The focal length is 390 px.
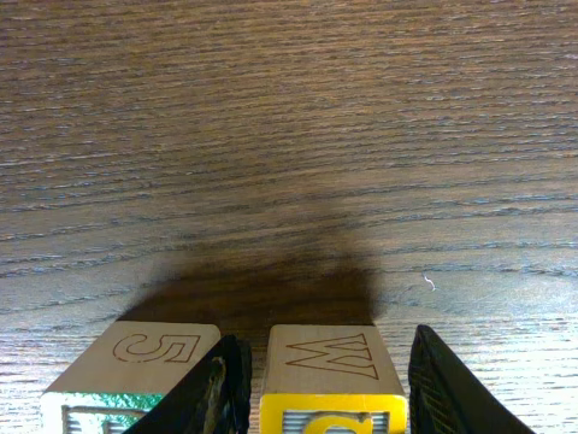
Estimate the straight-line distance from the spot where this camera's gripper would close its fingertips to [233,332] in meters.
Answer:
0.026

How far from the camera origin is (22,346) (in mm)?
114

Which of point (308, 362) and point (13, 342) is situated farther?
point (13, 342)

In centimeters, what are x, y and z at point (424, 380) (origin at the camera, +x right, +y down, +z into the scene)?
(2.9, 3.5, 8.1)

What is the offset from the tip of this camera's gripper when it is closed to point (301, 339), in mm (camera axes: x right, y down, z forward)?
(-2, -3, 5)

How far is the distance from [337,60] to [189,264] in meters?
0.065

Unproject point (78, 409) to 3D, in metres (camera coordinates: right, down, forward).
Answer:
(-0.043, 0.040, 0.083)

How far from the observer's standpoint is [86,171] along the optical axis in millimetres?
103

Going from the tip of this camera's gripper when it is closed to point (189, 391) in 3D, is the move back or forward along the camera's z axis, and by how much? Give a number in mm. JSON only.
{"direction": "back", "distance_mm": 26}

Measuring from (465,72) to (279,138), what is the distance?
4.9cm

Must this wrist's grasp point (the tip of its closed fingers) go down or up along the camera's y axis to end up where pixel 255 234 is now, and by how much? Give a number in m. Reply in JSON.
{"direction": "up", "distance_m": 0.029}

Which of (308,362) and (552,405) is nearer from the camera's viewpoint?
(308,362)

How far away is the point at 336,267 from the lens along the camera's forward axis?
4.15 inches

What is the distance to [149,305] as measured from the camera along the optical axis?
0.110 metres

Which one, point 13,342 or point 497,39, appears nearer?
point 497,39

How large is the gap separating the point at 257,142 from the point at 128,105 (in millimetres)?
33

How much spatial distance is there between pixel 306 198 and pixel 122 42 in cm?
5.9

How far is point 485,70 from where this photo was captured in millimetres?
94

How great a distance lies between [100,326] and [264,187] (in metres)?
0.060

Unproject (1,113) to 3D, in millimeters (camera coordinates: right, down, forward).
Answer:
(-71, -26, 102)

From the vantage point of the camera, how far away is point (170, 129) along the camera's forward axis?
10.0cm

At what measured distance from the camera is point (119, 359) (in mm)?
93

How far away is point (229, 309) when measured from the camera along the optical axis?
0.109 metres

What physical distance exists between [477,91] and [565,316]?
69 mm

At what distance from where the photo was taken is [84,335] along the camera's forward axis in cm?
11.2
